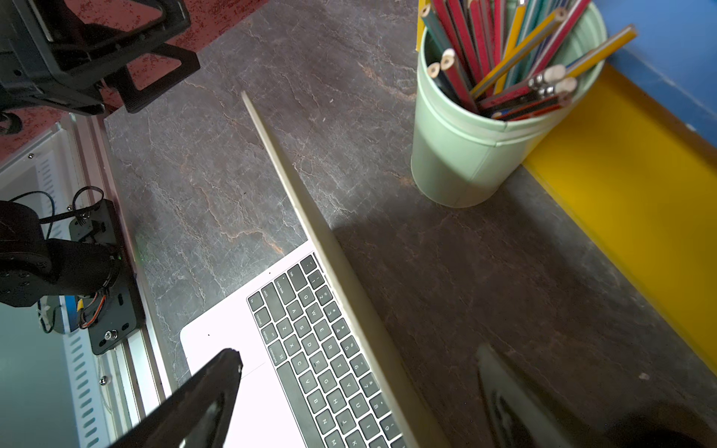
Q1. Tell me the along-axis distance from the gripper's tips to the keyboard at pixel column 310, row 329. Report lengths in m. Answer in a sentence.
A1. Looking down the gripper's axis, the fingertips are behind the keyboard at pixel column 310, row 329 by 0.135 m.

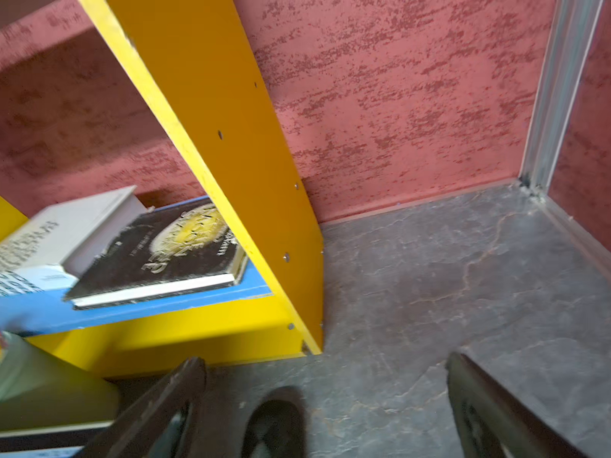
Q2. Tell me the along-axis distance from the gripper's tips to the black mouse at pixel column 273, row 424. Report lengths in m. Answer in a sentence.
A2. Looking down the gripper's axis, the fingertips are behind the black mouse at pixel column 273, row 424 by 0.084 m.

